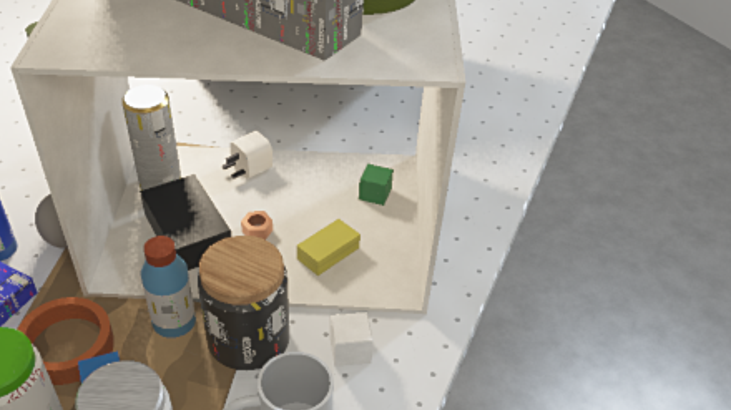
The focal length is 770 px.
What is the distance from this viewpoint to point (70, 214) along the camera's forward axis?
75.4cm

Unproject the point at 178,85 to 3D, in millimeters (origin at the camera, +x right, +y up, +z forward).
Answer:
(-277, 176, 1127)

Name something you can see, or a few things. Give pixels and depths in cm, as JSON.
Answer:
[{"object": "cube", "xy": [351, 339], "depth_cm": 74.5}, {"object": "can", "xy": [152, 135], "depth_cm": 86.2}, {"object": "block", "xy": [328, 246], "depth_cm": 85.1}, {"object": "jar", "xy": [245, 301], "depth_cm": 68.2}]

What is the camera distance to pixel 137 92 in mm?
862

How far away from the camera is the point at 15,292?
78.2 centimetres

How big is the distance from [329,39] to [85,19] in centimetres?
23.0

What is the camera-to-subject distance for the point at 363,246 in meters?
0.885

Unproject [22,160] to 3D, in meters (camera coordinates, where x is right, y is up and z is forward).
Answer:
(-0.453, 0.060, 0.984)

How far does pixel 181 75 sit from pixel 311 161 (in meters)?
0.380

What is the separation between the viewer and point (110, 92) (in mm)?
873

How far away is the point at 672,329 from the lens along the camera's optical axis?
1895 mm

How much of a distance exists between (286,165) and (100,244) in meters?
0.261

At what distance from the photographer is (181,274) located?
0.736 metres

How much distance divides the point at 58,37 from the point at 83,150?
157 millimetres

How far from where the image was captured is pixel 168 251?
717mm
